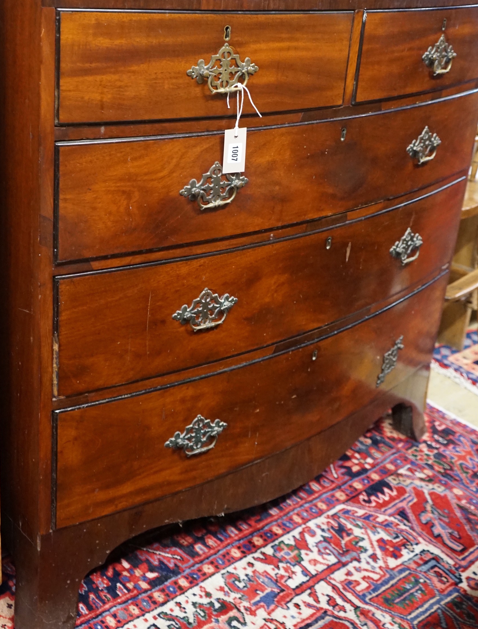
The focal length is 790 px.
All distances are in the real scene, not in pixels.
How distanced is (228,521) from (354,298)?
0.64 metres

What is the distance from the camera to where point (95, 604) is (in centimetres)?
168

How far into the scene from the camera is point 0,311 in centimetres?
144

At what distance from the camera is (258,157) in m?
1.38

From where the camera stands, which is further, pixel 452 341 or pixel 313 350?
pixel 452 341

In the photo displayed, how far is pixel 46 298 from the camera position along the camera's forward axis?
126 centimetres

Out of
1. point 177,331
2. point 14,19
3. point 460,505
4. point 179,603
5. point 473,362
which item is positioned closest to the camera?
point 14,19

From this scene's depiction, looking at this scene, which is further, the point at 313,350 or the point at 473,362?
the point at 473,362

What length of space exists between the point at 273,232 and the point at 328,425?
589 millimetres

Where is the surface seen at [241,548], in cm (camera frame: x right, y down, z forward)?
(0, 55, 187)

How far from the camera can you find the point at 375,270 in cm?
177

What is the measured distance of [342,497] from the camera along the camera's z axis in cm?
207

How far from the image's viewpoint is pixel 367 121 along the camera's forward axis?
154cm

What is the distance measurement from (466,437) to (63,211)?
159cm

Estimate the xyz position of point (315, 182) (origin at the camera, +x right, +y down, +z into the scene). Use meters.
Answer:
(0.15, -0.25, 1.50)

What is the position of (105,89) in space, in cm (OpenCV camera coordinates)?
(-20, -33, 116)

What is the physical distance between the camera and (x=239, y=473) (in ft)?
5.65

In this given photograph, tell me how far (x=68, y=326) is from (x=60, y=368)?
0.25ft

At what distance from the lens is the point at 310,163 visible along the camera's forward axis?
147 cm

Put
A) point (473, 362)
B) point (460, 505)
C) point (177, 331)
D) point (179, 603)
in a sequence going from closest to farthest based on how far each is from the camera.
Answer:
point (177, 331)
point (179, 603)
point (460, 505)
point (473, 362)

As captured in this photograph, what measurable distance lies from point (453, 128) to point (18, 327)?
1075mm

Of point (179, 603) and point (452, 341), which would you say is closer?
point (179, 603)

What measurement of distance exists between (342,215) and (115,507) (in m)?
0.73
